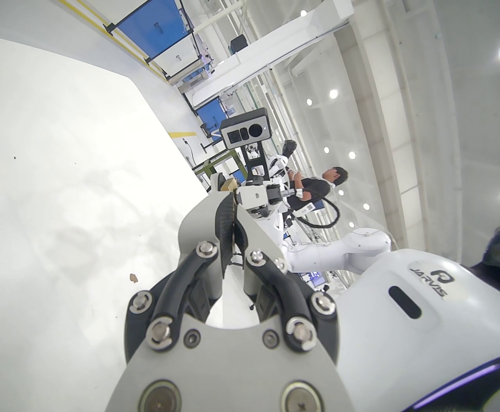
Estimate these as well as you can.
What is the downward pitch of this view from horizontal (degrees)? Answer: 4
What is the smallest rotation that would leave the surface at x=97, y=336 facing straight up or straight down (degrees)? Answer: 0
